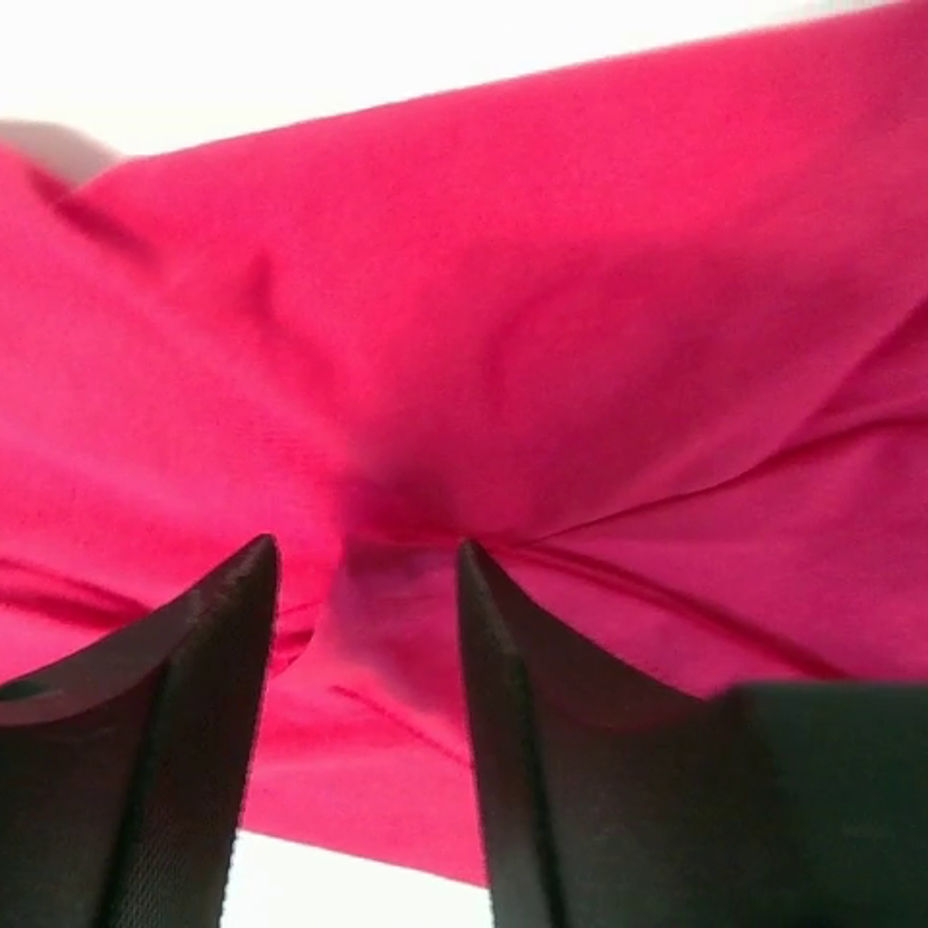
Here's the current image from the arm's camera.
What's the range from the camera to the cloth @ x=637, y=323?
A: 48.0 centimetres B: 32.4 centimetres C: 14.7 centimetres D: 21.8 centimetres
Answer:
C
What left-right shift would put the TCP in line with the cloth?
A: left 5.3 centimetres B: right 5.3 centimetres
Answer:
B
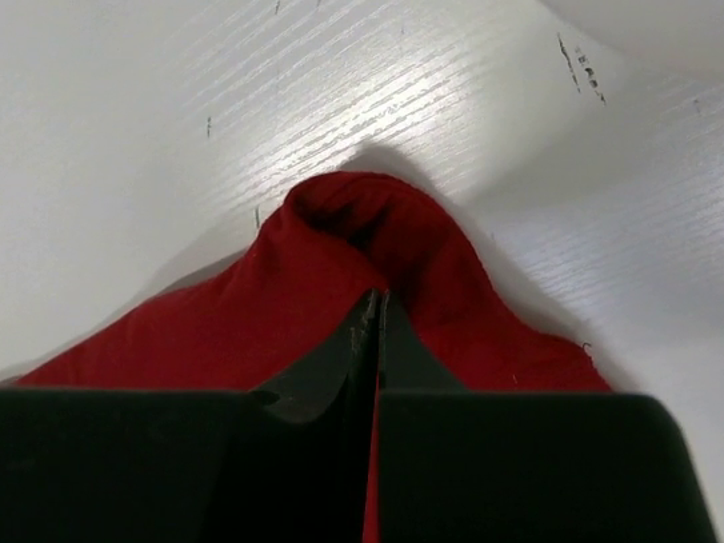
What's the range from the camera to the cloth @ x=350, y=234?
A: 17.4 centimetres B: 38.4 centimetres C: 11.7 centimetres D: 25.8 centimetres
Answer:
A
What left-right shift would put the TCP in line with the cloth?
Answer:
left 1.1 centimetres
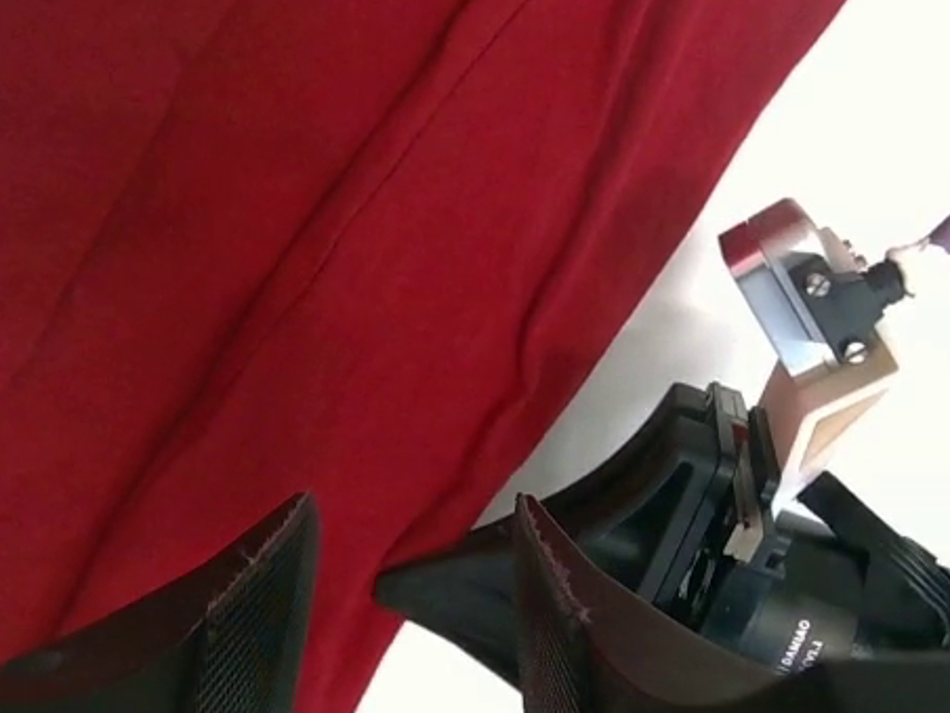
What's the range from the camera to the cloth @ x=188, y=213?
A: 19.4 centimetres B: 28.9 centimetres
Answer:
A
What left-right shift would put the TCP in line with the cloth?
A: right 5.5 centimetres B: left 5.5 centimetres
Answer:
B
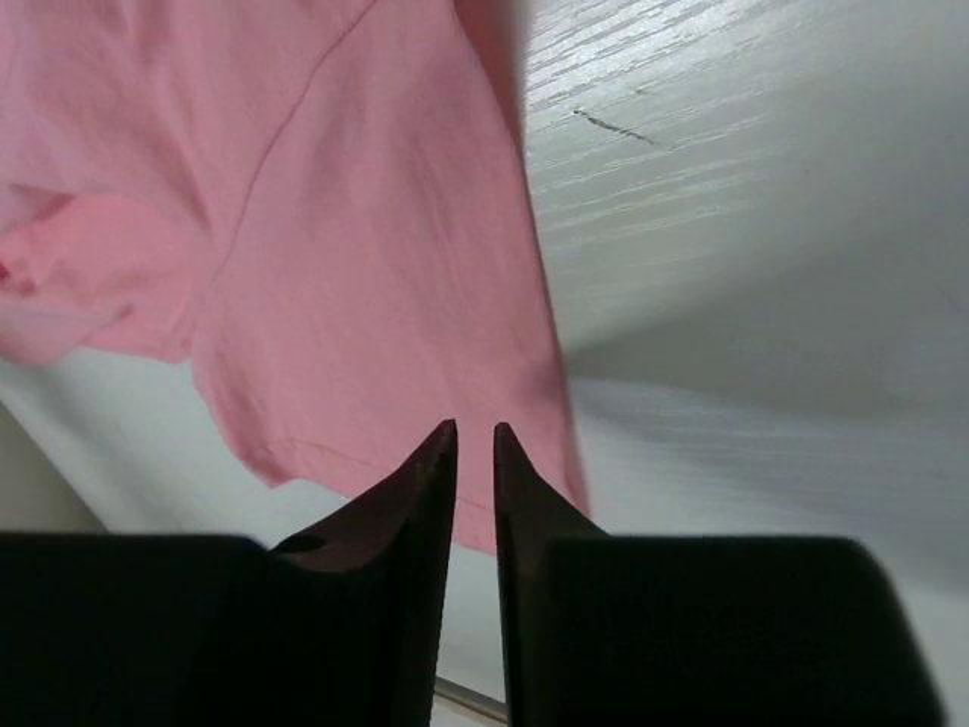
What's the range from the camera to the cloth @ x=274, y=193?
A: 17.7 centimetres B: 35.9 centimetres
Answer:
A
What left-right shift would put the TCP in line with the cloth?
A: right 6.2 centimetres B: left 6.2 centimetres
Answer:
B
